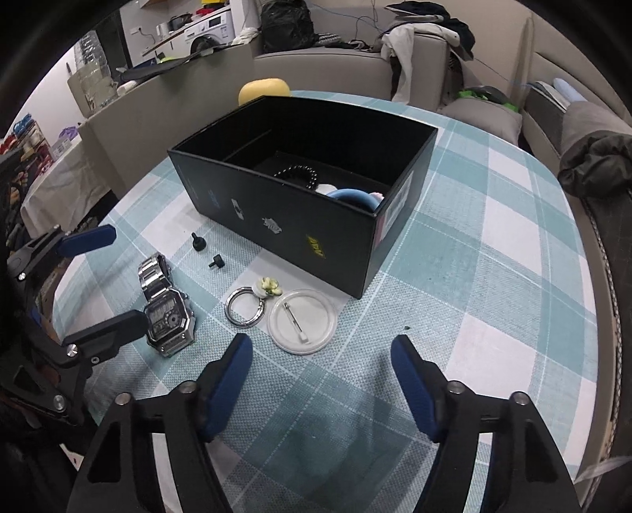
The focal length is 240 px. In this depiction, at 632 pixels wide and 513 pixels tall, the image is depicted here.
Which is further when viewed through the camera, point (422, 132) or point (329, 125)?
point (329, 125)

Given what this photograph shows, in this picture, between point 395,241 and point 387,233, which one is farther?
point 395,241

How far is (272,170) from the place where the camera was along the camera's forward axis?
22.9 centimetres

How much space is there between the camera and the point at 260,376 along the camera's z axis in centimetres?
12.9

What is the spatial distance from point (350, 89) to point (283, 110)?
3.958 feet

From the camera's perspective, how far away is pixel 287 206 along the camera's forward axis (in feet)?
0.39

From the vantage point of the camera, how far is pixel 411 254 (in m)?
0.17

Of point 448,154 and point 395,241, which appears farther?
point 448,154

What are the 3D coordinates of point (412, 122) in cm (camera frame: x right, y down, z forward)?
(6.7, -11.3, 14.9)

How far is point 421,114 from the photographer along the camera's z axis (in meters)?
0.32

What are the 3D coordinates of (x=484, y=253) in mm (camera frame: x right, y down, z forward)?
(131, -16, 167)

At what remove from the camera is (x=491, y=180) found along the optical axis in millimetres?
222

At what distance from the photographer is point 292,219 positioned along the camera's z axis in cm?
12.7

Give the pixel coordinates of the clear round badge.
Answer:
(302, 321)

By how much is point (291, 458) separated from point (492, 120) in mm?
1444

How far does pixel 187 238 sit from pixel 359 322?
16.0 centimetres

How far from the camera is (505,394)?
0.359 ft

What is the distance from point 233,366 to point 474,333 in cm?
14.3
